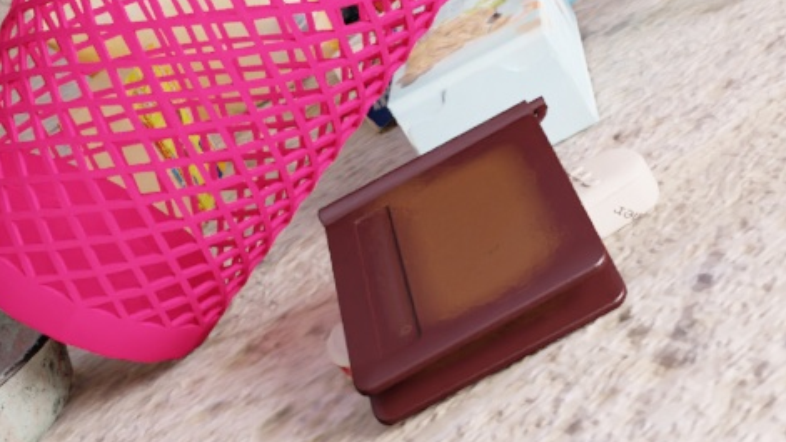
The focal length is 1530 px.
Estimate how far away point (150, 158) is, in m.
0.86
